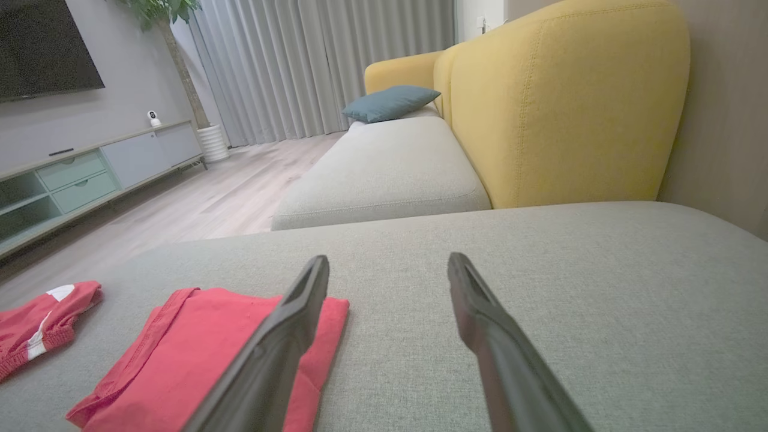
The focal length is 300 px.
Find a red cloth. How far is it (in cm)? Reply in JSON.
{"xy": [147, 395], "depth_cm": 23.5}
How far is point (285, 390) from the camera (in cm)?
7.1
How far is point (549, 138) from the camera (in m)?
0.540
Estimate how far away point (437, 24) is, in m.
3.145
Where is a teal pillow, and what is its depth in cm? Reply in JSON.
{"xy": [385, 105], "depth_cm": 166.7}
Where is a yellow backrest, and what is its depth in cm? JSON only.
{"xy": [564, 89], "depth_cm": 49.7}
